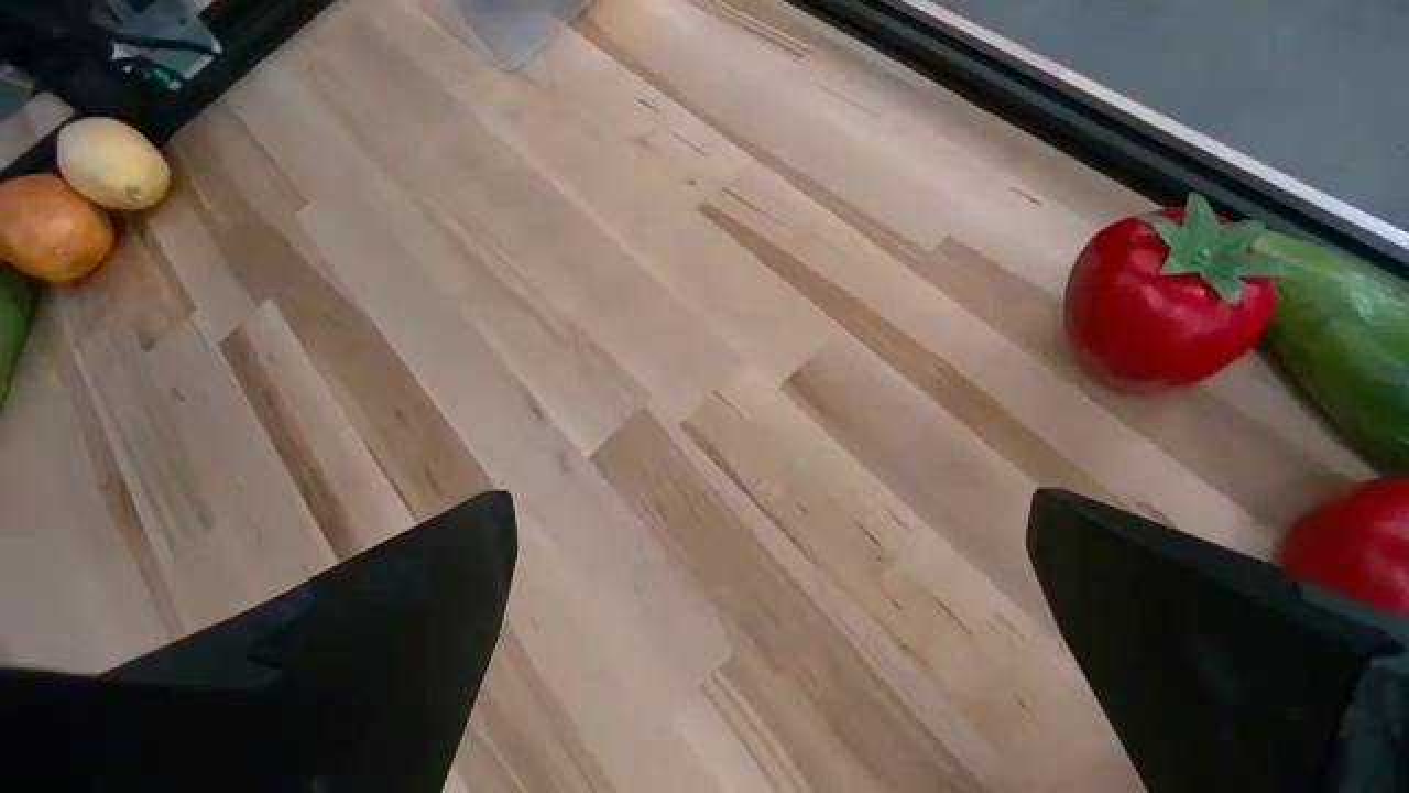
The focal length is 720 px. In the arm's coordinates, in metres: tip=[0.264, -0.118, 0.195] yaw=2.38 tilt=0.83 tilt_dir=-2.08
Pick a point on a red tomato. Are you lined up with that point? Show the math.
Red tomato: pixel (1156, 331)
Going straight down, the gripper lands at: (880, 648)
Gap right in the image ~ 0.111 m
Gap up in the image ~ 0.101 m
Image right, in the arm's axes = (cos(yaw), sin(yaw)) = (cos(2.38), sin(2.38)) = (-0.724, 0.690)
Image up, in the arm's axes = (-sin(yaw), cos(yaw)) = (-0.690, -0.724)
Move = gap right * image right + gap up * image up = 0.111 * (-0.724, 0.690) + 0.101 * (-0.690, -0.724) = (-0.150, 0.003) m
Target = tip + move = (0.264, -0.118) + (-0.150, 0.003) = (0.114, -0.115) m
Length of the move = sqrt((-0.150)**2 + 0.003**2) = 0.150 m
Lined up (within 0.02 m)? 0.150 >= 0.02, so no
